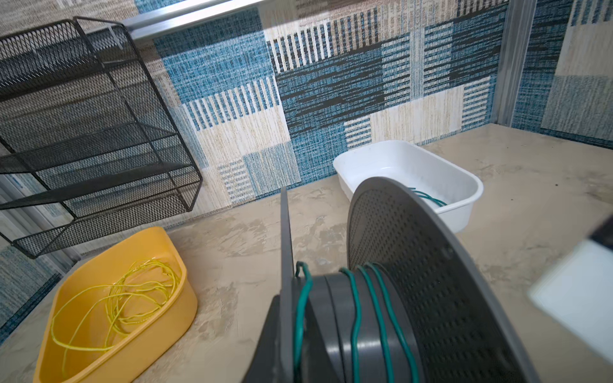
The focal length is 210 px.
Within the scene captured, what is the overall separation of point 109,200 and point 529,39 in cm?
105.0

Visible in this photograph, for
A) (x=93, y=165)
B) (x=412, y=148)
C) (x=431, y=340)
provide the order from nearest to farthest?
(x=431, y=340) → (x=412, y=148) → (x=93, y=165)

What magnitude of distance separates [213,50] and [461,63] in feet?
1.934

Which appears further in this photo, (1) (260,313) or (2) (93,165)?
(2) (93,165)

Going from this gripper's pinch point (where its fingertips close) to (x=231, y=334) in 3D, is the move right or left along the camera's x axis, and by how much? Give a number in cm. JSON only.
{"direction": "left", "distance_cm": 8.0}

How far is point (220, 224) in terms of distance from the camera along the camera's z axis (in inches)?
19.72

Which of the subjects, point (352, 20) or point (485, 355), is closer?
point (485, 355)

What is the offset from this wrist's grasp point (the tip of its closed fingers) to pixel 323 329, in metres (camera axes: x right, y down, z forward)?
(0.015, 0.014, 0.008)

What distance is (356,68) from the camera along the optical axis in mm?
502

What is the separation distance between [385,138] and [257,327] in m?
0.513

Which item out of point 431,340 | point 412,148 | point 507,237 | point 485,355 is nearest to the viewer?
point 485,355

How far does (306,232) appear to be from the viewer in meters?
0.398

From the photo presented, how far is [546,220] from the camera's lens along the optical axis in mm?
294

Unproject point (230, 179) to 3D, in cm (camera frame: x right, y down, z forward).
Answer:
(-16.6, -1.4, 55.8)

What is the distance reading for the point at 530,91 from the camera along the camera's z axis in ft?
1.701

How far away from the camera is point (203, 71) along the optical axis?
1.498ft

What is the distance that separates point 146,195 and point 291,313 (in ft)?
1.912

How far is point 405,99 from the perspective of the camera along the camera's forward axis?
21.52 inches

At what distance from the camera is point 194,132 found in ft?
1.659

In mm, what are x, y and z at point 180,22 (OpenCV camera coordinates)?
(-198, -267, 376)

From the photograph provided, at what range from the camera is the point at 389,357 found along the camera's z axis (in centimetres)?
10.1

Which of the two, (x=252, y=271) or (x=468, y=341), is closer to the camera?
(x=468, y=341)

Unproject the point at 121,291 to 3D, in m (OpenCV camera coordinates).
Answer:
(-0.305, 0.176, 0.379)

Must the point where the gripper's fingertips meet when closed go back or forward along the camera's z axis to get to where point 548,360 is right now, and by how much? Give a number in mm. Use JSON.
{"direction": "forward", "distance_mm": 92}

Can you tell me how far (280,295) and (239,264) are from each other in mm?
331

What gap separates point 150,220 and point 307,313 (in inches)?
17.47

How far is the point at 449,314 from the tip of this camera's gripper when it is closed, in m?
0.061
